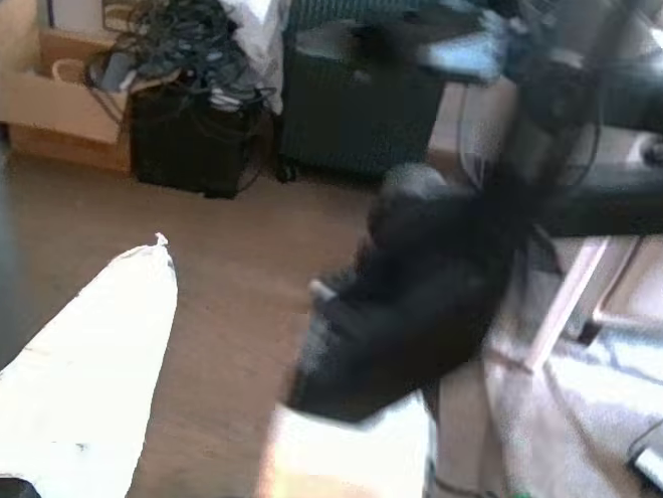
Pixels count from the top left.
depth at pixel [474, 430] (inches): 52.7
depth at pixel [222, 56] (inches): 69.1
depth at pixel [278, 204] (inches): 75.5
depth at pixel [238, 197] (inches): 74.6
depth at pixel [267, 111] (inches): 71.7
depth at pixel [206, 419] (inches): 49.5
